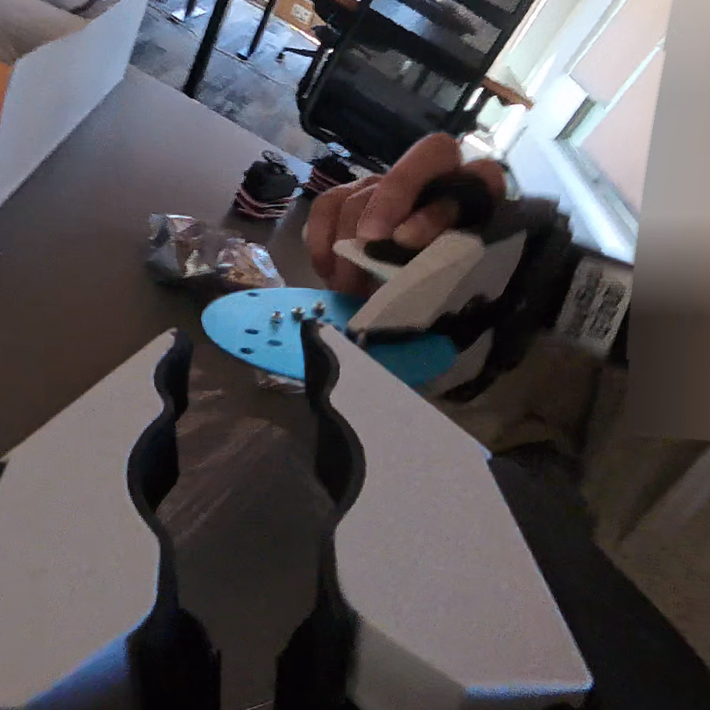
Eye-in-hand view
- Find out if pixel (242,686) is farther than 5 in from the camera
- yes
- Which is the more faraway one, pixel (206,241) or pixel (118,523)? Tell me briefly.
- It would be pixel (206,241).
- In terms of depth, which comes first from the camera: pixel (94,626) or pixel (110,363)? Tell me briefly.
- Pixel (94,626) is closer.
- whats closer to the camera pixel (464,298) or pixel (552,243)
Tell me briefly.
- Pixel (464,298) is nearer the lens.
